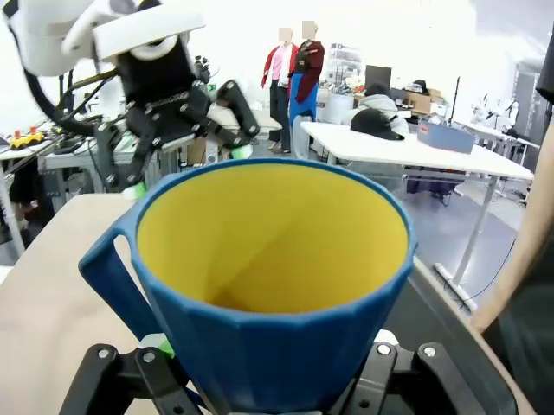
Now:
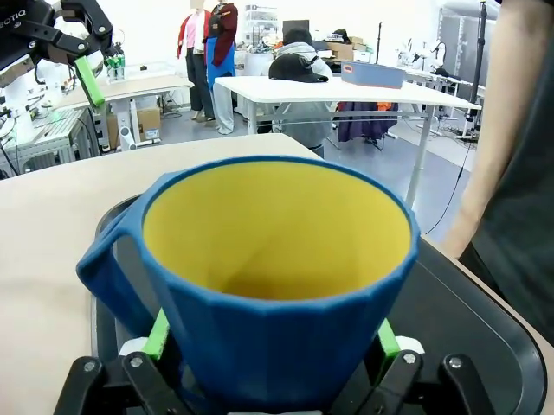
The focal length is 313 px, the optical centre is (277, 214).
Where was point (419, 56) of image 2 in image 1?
[493, 114]
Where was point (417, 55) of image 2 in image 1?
[491, 113]
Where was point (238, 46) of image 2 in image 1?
[321, 83]
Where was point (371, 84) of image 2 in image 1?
[444, 147]
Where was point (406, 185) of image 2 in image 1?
[463, 248]
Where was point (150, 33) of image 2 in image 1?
[237, 59]
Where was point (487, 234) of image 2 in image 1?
[510, 313]
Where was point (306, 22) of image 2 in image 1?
[389, 70]
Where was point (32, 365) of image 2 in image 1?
hidden
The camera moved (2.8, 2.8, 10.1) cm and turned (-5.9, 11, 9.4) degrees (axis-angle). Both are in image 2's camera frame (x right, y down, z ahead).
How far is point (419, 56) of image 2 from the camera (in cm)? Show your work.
Match in image 1: (493, 114)
Lens distortion: too large to triangulate
Depth ≈ 435.8 cm
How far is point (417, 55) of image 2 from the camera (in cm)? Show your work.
Match in image 1: (491, 113)
Lens distortion: too large to triangulate
Depth ≈ 436.9 cm
